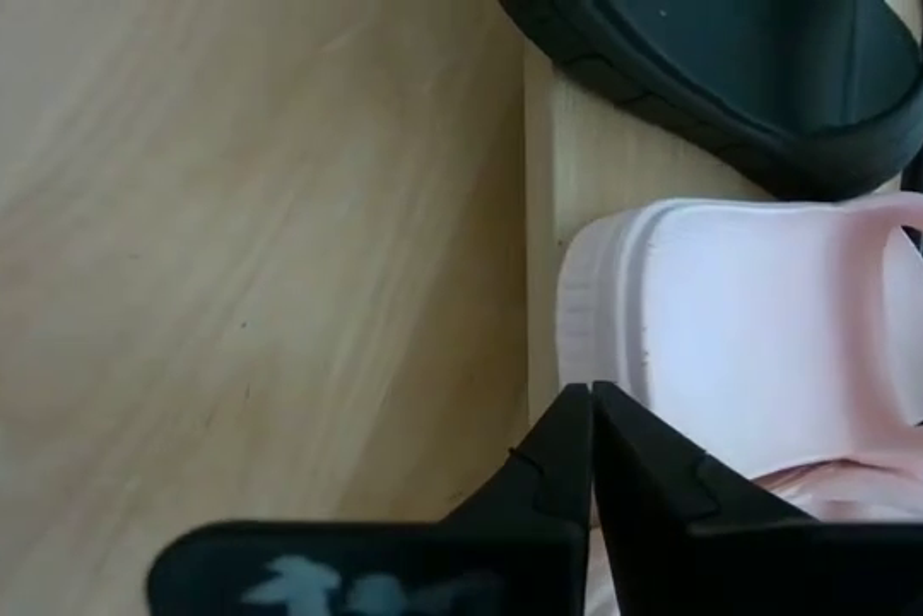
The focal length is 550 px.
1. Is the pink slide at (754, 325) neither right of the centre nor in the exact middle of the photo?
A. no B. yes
A. no
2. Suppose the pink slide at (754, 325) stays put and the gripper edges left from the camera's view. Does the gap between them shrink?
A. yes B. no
B. no
